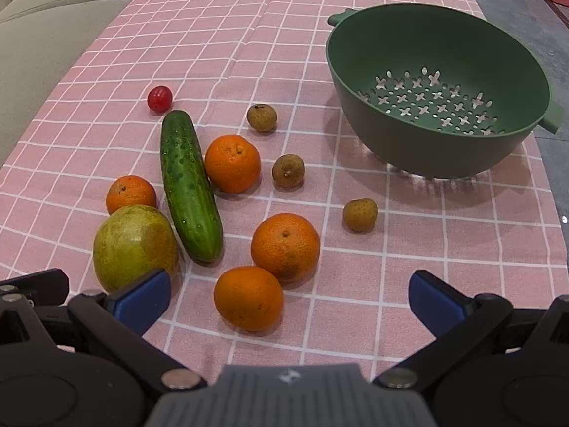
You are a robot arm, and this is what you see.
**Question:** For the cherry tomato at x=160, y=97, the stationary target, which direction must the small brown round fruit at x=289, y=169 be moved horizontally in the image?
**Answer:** Left

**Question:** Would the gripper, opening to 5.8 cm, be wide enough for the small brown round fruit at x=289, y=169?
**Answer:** Yes

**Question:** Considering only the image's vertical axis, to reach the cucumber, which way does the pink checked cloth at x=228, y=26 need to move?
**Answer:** Down

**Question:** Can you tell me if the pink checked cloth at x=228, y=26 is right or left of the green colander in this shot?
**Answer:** Left

